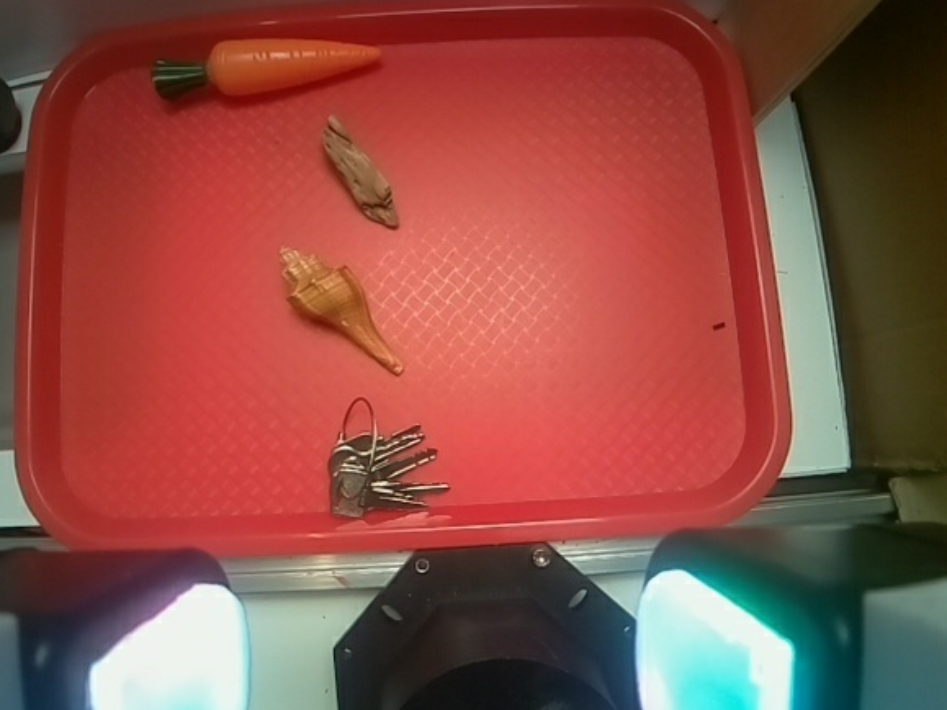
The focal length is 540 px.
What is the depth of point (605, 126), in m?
0.305
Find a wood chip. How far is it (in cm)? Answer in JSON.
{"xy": [360, 172], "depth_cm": 28.7}
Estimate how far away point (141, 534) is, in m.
0.282
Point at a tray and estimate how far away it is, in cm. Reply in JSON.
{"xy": [581, 275], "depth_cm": 29.6}
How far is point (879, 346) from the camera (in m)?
0.270
